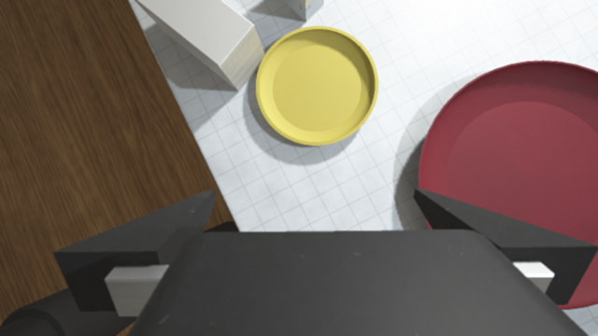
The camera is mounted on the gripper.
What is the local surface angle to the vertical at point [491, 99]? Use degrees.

approximately 70°

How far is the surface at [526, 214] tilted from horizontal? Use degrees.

approximately 0°

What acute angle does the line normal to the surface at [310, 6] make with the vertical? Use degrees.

approximately 90°

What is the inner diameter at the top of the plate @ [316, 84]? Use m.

approximately 0.129 m

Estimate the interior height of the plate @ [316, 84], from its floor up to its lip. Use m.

approximately 0.010 m

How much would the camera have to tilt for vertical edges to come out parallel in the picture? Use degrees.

approximately 85°

